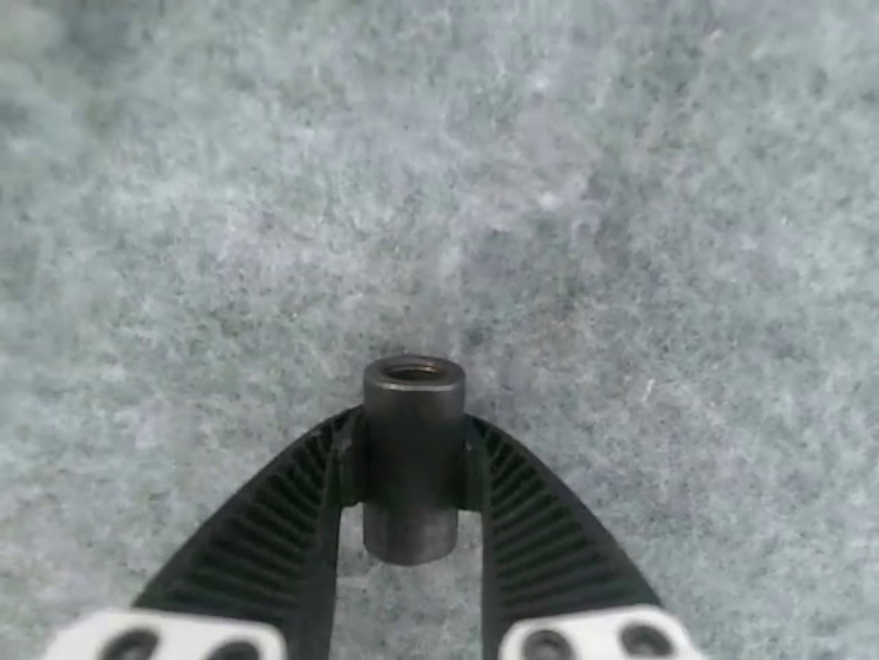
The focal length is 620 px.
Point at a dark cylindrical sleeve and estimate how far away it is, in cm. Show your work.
Location: (411, 454)
Opposite edges: (414, 355), (416, 564)
Size in the image = √((416 - 414)² + (564 - 355)²) = 209 px
True size ≈ 3.9 cm
Distance from the camera = focal length · true size / size in the image = 620 · 3.9 / 209 = 11.6 cm
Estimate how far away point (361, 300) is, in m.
0.126
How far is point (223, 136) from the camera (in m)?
0.119
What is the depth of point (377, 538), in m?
0.117
